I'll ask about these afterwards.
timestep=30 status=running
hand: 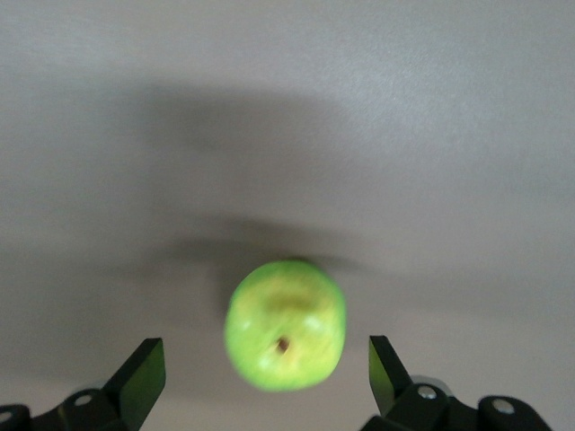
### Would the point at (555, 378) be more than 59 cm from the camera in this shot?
no

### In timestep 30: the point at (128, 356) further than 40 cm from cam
no

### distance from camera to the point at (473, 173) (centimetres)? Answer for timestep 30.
23.1 cm

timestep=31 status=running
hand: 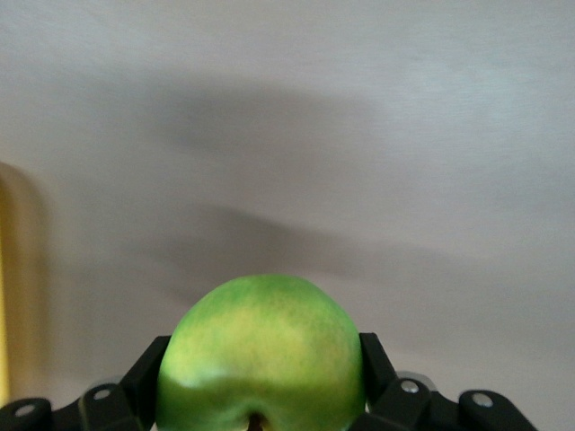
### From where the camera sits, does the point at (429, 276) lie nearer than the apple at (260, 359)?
no

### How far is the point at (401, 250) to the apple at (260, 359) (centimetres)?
14.8 cm

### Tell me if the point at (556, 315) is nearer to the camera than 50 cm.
yes

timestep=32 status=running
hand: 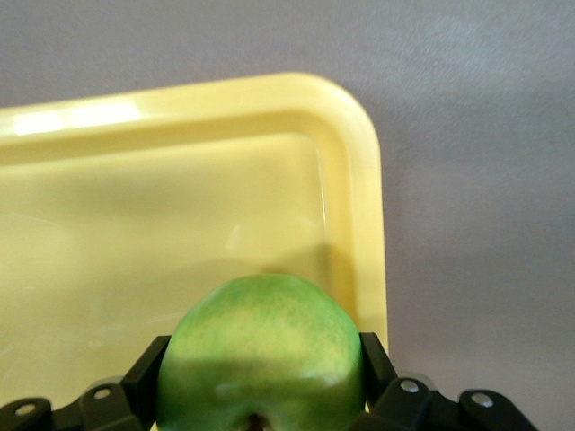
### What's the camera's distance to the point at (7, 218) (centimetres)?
17.6 cm

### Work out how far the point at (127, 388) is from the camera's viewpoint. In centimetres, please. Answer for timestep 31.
11.4 cm

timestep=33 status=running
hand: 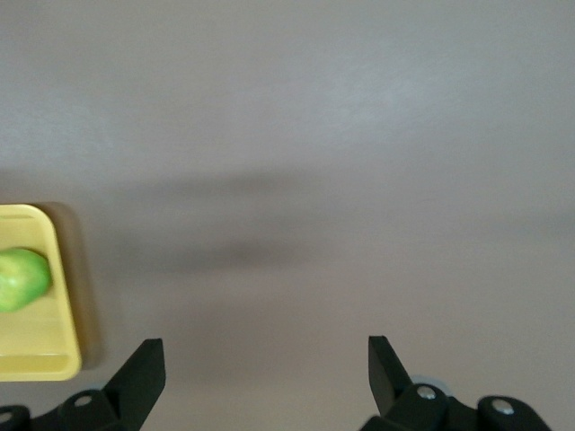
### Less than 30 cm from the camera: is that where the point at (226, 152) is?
no

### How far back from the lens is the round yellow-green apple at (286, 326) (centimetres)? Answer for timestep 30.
20.5 cm

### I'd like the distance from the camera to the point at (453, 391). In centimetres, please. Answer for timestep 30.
28.7 cm

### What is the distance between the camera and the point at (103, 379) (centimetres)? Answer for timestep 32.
19.9 cm

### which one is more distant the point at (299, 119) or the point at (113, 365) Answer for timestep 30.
the point at (113, 365)

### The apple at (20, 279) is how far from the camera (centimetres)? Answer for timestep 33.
43.9 cm

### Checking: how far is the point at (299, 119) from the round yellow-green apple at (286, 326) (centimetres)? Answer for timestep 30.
13.0 cm

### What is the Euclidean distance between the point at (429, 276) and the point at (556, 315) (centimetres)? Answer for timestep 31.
8.9 cm

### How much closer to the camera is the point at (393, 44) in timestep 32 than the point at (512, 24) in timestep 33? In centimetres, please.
23.1 cm

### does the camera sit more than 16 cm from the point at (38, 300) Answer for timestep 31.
yes

